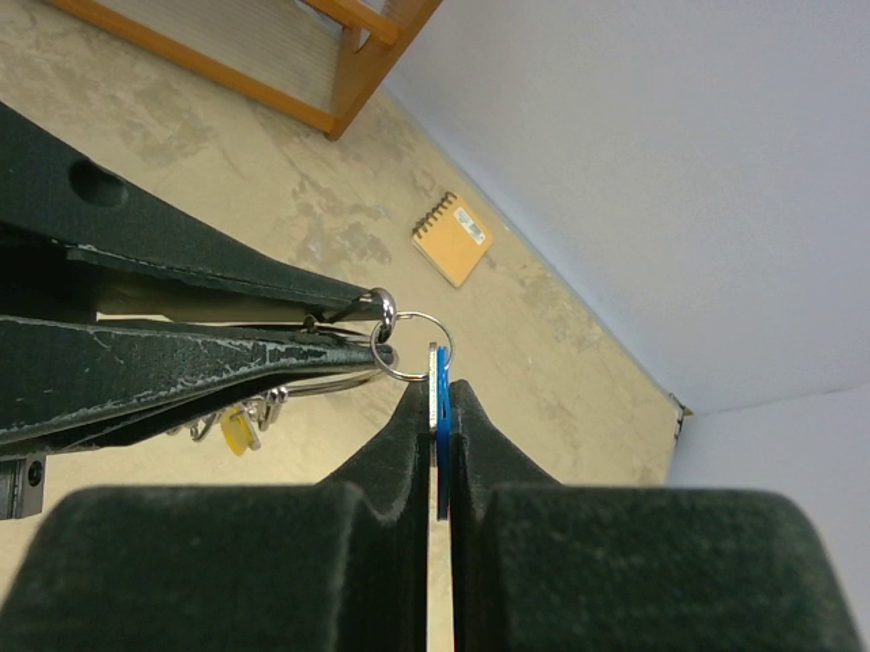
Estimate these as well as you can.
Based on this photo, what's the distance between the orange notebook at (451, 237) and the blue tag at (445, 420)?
54.9 cm.

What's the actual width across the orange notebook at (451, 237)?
8.4 cm.

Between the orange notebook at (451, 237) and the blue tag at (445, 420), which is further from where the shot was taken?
The orange notebook.

